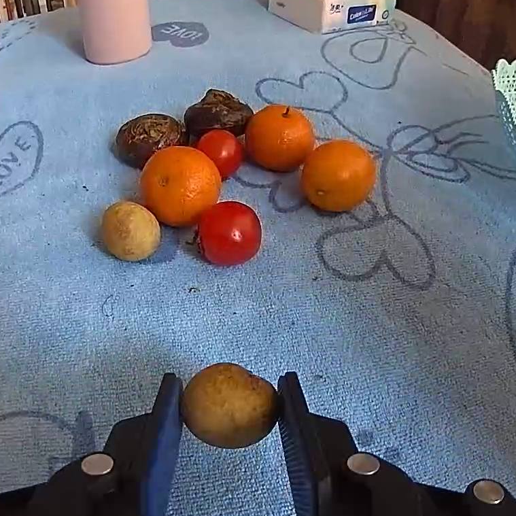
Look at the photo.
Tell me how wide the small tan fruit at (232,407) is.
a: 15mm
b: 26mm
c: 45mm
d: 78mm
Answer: b
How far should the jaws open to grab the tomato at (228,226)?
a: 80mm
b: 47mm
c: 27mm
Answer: c
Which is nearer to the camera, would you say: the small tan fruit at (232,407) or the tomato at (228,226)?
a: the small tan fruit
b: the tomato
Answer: a
